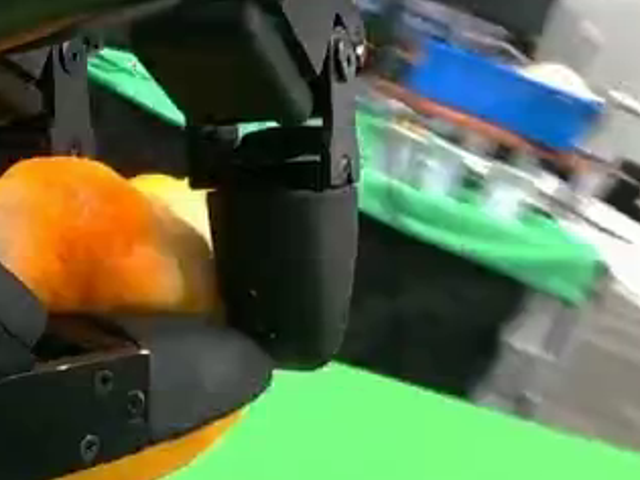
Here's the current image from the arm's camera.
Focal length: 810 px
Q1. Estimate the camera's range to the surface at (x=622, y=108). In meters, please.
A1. Approximately 1.169 meters

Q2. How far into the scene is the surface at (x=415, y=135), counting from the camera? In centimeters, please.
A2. Approximately 99.2 centimeters

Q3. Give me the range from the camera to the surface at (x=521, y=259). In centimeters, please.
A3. Approximately 99.2 centimeters

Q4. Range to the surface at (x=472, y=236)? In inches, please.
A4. Approximately 38.5 inches

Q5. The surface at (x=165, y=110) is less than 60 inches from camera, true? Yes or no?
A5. Yes

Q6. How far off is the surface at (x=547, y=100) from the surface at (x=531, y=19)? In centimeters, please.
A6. Approximately 138.8 centimeters

